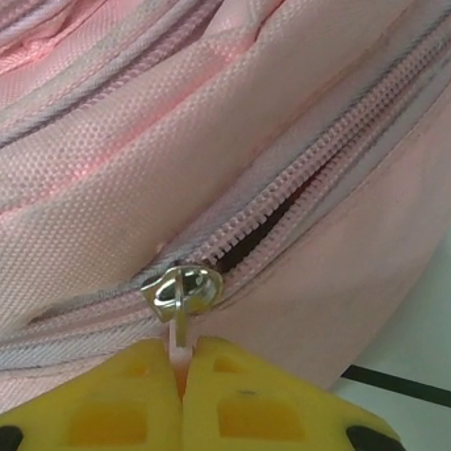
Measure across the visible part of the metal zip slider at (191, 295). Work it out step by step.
True size ~ 1.3 cm
Edge pixels: (159, 318), (220, 275)
Size in the image = sqrt((220 - 159)**2 + (318 - 275)**2) = 75 px
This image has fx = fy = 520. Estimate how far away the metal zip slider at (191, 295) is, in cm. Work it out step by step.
Distance from the camera = focal length * true size / size in the image = 520 * 1.3 / 75 = 9.0 cm
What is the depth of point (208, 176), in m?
0.091
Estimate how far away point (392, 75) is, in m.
0.101
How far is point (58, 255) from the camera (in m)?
0.085
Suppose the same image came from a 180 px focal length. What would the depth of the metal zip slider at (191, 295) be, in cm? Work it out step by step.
Distance from the camera = focal length * true size / size in the image = 180 * 1.3 / 75 = 3.1 cm
